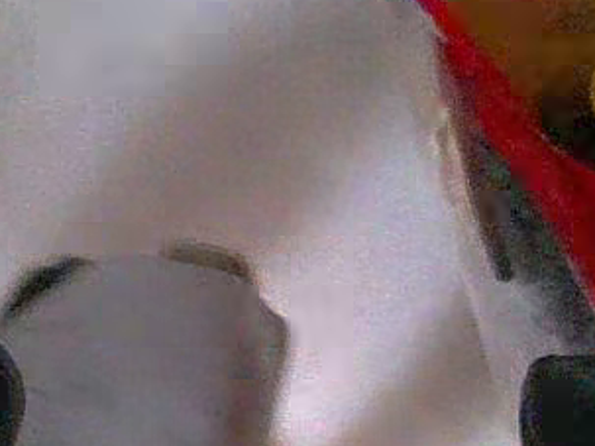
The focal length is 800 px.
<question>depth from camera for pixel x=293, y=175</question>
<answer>551 mm.</answer>
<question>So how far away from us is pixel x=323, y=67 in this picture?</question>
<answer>560 mm.</answer>
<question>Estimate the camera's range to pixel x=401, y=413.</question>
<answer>532 mm.</answer>
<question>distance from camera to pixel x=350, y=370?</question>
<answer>537 mm.</answer>
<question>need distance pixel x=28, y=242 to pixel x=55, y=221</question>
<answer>24 mm.</answer>
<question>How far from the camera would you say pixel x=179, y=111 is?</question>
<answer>553 mm.</answer>
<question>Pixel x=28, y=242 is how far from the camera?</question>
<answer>538 mm.</answer>
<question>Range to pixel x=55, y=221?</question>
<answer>540 mm.</answer>
